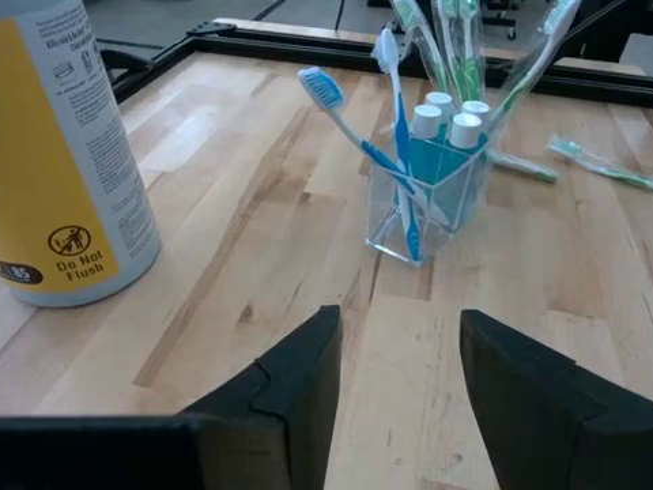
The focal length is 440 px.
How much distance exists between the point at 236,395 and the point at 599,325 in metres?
0.322

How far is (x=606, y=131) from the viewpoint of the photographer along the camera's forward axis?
0.531m

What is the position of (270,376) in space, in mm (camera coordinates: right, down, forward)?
(-9, 21, 71)

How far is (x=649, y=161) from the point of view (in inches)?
18.80

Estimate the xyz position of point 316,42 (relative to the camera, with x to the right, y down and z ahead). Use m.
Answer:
(-0.015, -0.324, 0.711)

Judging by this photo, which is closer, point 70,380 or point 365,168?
point 70,380

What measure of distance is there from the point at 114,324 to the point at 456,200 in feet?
0.882

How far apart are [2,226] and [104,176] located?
0.062m

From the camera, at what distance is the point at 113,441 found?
0.037 m

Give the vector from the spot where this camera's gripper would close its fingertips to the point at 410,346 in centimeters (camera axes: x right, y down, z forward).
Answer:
(3.8, 4.9, 18.7)

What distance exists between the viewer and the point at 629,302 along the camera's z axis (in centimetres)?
32.0

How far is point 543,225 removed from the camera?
1.284 ft

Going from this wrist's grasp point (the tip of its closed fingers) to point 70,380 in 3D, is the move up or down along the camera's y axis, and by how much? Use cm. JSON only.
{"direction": "down", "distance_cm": 6.3}

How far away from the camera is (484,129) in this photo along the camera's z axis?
1.164 feet

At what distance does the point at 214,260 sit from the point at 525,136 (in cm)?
39.3

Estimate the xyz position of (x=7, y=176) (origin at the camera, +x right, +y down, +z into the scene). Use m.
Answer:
(-0.173, -0.037, 0.252)

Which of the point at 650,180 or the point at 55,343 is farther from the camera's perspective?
the point at 650,180

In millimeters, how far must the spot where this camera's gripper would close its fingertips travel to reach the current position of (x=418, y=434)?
171

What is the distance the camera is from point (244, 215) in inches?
15.84

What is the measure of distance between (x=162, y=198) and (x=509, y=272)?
316 millimetres

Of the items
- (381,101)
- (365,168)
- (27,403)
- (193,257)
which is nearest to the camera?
(27,403)

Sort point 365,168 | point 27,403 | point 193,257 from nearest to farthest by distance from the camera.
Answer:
point 27,403 < point 193,257 < point 365,168

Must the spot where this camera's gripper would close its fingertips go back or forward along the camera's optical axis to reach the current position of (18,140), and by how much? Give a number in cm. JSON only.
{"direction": "forward", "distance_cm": 13.6}

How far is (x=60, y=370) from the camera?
0.286 metres

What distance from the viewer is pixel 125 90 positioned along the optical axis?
0.579 metres

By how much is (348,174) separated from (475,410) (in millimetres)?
374

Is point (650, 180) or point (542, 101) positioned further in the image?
point (542, 101)
